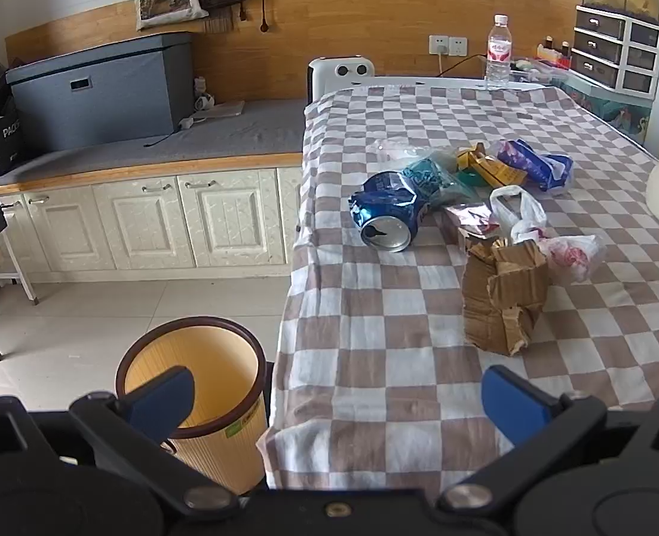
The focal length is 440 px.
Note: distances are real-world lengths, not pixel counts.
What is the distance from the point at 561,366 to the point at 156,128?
156.9cm

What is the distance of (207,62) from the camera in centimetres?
170.3

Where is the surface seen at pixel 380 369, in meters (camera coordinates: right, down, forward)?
(0.039, 0.079, 0.336)

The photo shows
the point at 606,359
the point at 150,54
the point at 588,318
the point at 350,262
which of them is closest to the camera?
the point at 606,359

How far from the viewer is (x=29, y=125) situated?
1.458 meters

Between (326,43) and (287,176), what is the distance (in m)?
0.689

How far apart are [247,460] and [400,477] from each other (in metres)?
0.497

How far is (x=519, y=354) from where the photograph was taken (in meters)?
0.339

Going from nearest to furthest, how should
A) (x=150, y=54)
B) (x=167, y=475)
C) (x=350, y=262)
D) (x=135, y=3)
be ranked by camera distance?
(x=167, y=475) < (x=350, y=262) < (x=150, y=54) < (x=135, y=3)

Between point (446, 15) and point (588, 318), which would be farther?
point (446, 15)

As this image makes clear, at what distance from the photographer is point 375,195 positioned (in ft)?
1.550

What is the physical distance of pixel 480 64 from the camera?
1712mm

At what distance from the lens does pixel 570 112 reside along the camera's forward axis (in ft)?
3.042

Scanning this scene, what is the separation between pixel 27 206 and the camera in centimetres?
145.9

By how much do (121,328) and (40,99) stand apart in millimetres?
966

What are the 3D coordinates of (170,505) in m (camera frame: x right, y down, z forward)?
(-0.023, 0.034, 0.055)

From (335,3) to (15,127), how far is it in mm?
1409

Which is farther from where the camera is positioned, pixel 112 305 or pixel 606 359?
pixel 112 305

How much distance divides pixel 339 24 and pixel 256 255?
99.8 cm

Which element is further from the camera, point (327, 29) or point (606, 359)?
point (327, 29)

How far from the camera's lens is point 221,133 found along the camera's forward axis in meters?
1.497

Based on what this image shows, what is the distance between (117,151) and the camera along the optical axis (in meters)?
1.457

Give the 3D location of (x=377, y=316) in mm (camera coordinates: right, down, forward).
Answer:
(42, 43, 388)
